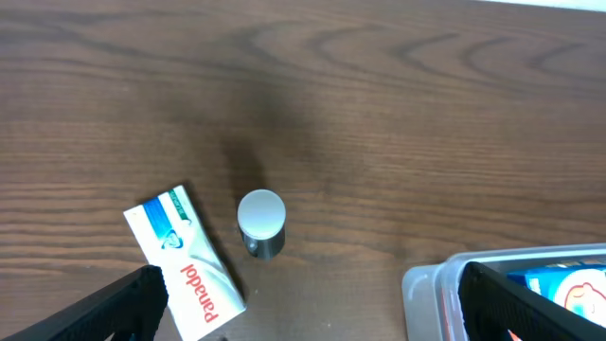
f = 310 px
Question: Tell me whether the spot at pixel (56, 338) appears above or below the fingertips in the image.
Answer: Below

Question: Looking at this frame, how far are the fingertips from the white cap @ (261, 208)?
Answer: Approximately 9.6 cm

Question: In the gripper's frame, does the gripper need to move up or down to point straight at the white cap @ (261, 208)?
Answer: Down

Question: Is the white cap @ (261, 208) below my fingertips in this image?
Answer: No

